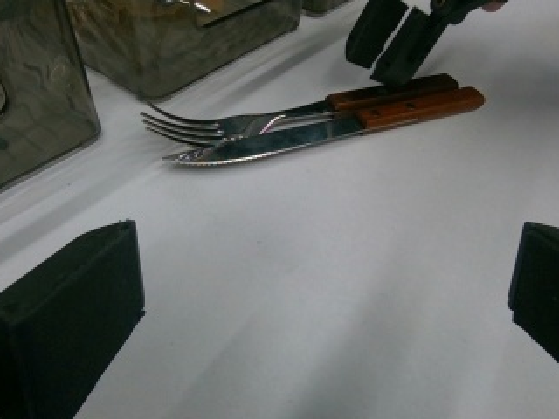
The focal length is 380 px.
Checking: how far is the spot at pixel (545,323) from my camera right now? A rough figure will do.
75 mm.
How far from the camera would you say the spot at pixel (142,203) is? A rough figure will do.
167 mm.
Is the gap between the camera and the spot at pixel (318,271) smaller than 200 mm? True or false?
True.
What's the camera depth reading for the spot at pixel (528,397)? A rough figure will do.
133 mm.
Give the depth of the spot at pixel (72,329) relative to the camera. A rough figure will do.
64 mm.
